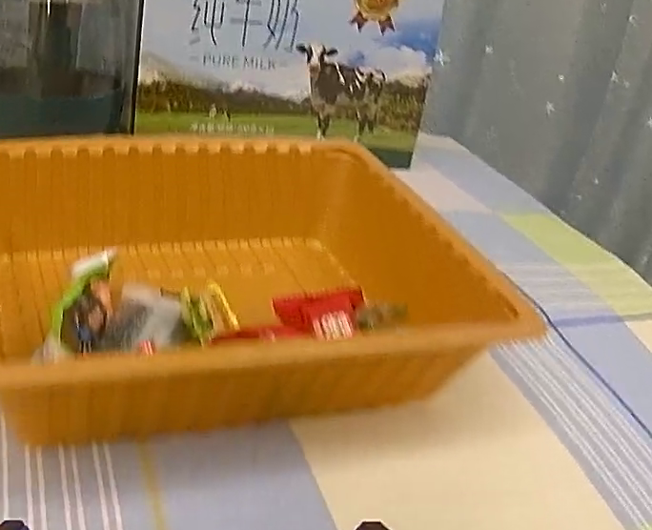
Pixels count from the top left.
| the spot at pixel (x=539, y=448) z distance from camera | 355mm. |
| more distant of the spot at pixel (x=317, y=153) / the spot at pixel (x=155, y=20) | The spot at pixel (x=155, y=20). |
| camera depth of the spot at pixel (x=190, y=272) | 421mm. |
